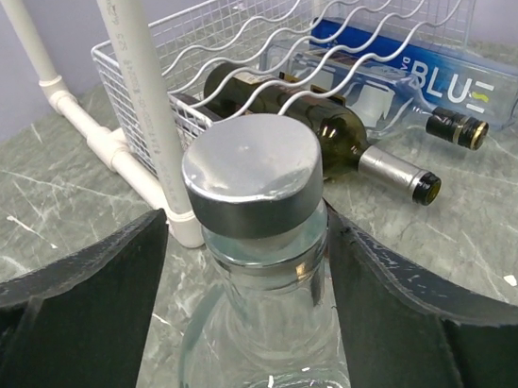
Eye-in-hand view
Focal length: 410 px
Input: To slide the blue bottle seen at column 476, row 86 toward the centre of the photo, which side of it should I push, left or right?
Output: Right.
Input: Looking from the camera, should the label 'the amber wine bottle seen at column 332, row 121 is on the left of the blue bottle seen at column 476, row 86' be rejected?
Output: No.
